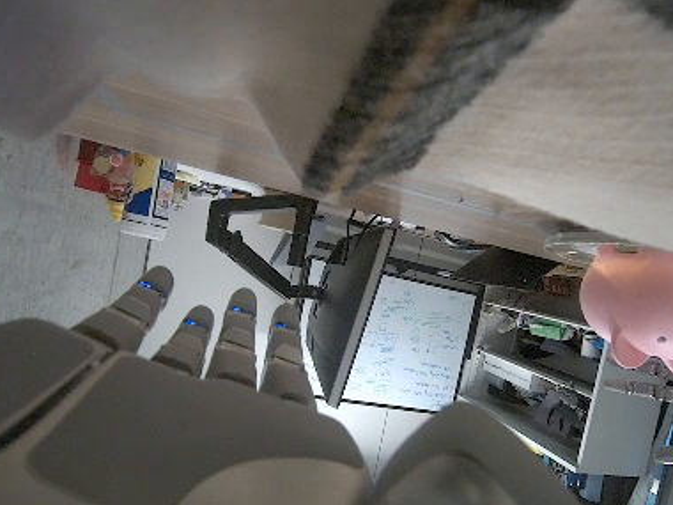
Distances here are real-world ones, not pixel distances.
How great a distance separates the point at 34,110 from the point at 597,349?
8.503ft

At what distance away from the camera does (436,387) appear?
2.746 meters

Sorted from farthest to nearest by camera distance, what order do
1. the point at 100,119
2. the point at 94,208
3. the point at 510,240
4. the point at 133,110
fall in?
the point at 94,208 > the point at 510,240 > the point at 100,119 > the point at 133,110

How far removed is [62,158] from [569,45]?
1058 mm

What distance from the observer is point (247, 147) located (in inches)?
18.77

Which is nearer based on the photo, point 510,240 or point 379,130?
point 379,130

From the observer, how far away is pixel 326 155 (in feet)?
0.317

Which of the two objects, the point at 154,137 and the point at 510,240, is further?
the point at 510,240

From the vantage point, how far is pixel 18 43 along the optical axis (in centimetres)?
8.3

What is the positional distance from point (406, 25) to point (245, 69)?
0.044 m

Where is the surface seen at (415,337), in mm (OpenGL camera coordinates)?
(526, -545, -2685)

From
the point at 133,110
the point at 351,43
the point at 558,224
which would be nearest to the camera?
the point at 351,43

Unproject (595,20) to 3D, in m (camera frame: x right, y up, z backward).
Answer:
(0.047, 0.039, -0.078)

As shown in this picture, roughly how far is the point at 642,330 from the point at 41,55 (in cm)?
53.4

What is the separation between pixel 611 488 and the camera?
6.990 feet

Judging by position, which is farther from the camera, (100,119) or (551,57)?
(100,119)

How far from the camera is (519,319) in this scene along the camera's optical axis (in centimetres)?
265.1

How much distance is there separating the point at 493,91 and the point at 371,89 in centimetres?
3.1

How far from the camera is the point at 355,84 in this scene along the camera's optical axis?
0.081m

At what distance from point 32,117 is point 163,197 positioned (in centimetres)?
92.6

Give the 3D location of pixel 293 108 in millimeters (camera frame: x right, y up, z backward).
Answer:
(-11, 31, -96)

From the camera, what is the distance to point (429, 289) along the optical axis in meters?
2.709

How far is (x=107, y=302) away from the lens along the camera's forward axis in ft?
4.969
